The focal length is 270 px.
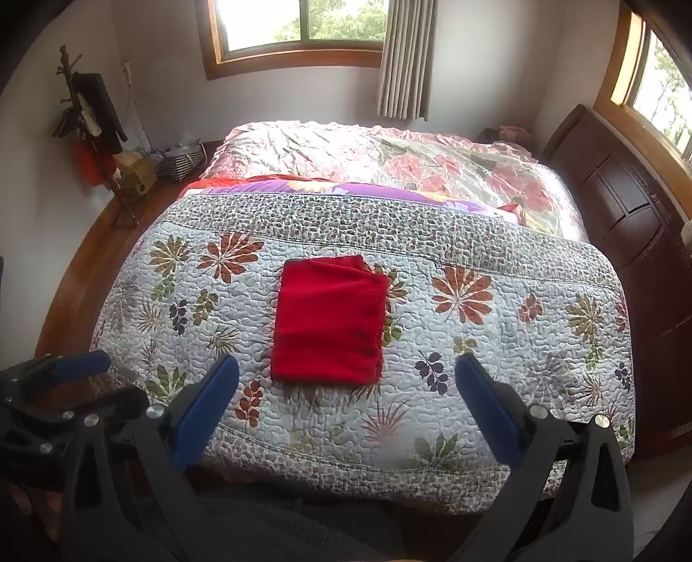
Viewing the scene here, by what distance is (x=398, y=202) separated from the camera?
663 millimetres

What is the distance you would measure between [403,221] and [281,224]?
0.317 meters

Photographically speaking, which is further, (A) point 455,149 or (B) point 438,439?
(A) point 455,149

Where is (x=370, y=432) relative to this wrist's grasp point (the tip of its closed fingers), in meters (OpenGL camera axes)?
(0.041, -0.245, -0.314)

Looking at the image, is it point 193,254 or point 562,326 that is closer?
point 562,326

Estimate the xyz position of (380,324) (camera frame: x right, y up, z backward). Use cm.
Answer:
(6.6, -8.2, -52.9)

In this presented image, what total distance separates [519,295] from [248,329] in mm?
653

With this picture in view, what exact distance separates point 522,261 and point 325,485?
0.707 meters

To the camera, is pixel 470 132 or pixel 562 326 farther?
pixel 470 132

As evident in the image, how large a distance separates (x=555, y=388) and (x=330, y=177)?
114.3 centimetres

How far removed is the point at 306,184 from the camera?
29.89 inches

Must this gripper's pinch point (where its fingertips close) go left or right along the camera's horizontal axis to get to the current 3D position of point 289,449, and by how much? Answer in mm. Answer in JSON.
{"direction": "left", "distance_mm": 115}

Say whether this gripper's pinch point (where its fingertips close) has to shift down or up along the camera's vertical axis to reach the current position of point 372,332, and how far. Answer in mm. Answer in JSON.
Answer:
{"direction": "down", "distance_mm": 59}

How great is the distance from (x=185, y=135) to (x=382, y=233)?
2.331 meters

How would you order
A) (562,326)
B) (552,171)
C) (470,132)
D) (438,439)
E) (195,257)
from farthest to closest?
(470,132), (552,171), (195,257), (562,326), (438,439)

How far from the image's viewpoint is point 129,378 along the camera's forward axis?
47.8 centimetres

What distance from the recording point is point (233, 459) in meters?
0.426

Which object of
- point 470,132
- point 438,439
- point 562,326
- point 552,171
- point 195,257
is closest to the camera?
point 438,439

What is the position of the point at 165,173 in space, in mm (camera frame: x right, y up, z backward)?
(-1765, 1065, -1957)

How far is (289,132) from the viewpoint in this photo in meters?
1.308

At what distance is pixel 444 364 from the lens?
50.0 cm

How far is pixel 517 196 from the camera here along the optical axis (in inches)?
39.20

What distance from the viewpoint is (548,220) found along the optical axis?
2.833 ft

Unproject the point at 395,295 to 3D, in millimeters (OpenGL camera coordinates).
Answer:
(105, -25, -576)

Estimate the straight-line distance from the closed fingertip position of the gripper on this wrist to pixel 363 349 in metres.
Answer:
0.382

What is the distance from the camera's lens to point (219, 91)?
156.5 cm

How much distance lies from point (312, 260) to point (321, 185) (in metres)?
0.273
